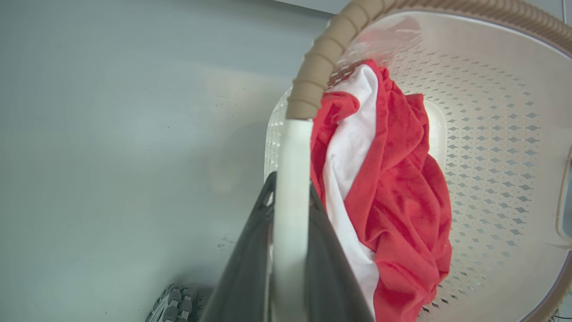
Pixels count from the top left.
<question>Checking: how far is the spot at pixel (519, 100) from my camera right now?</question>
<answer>About 0.180 m.</answer>
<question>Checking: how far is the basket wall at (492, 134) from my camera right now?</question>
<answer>About 0.222 m.</answer>
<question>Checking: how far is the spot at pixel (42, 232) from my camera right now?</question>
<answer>About 0.332 m.</answer>
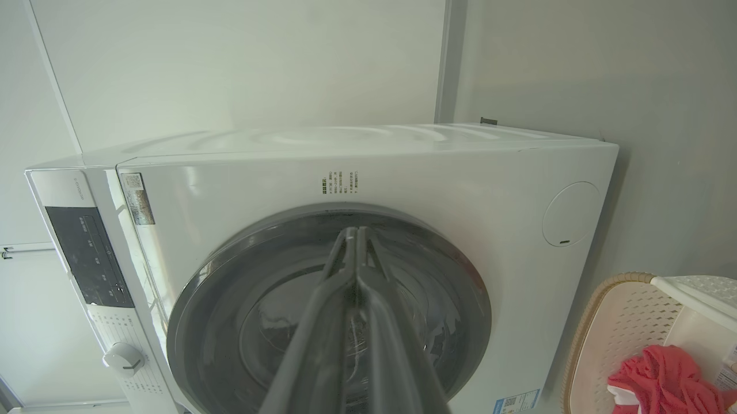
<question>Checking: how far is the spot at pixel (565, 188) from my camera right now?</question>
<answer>About 0.329 m.</answer>
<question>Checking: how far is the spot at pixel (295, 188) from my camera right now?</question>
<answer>About 0.271 m.</answer>
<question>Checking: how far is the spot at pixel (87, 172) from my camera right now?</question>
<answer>About 0.260 m.</answer>
